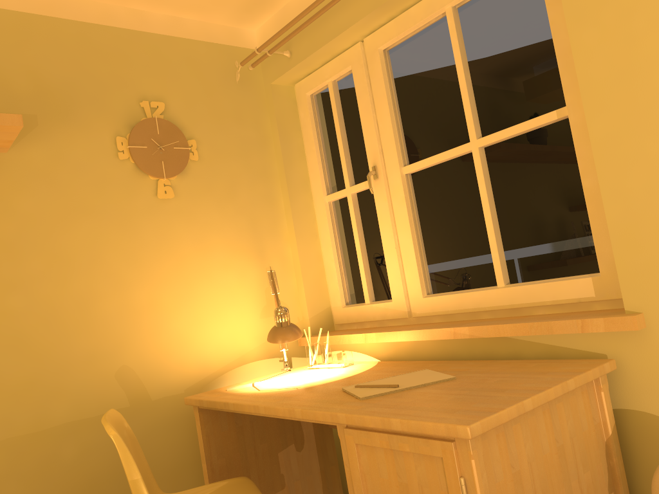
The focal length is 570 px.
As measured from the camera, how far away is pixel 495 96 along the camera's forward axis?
2043mm

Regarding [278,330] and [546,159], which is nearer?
[546,159]

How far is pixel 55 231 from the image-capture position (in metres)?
2.16

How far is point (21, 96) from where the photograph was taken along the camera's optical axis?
85.0 inches

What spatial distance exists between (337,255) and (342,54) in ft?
3.08

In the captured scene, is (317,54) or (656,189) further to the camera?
(317,54)

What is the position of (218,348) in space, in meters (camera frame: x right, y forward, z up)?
(-0.48, 2.49, -0.44)

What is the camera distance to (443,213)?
2268 millimetres

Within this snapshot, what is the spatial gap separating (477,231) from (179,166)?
1293 millimetres

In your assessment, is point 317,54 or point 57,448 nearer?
point 57,448

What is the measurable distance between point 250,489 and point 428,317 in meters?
0.96

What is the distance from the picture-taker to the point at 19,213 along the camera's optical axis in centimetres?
209

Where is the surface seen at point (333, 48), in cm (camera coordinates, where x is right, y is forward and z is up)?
(2, 255, 89)

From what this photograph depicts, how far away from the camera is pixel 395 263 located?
2454mm

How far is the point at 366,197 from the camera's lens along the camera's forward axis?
102 inches

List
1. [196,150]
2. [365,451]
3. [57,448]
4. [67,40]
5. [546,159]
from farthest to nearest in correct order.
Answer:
1. [196,150]
2. [67,40]
3. [57,448]
4. [546,159]
5. [365,451]

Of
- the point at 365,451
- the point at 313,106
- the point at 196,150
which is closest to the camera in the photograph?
the point at 365,451

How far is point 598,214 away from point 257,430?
1540 mm

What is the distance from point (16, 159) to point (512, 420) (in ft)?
6.28

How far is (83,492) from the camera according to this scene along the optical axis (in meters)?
2.07

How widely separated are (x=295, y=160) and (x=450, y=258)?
3.31 ft

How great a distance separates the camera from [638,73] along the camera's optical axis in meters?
1.53

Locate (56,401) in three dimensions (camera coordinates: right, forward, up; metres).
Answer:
(-0.99, 2.07, -0.56)
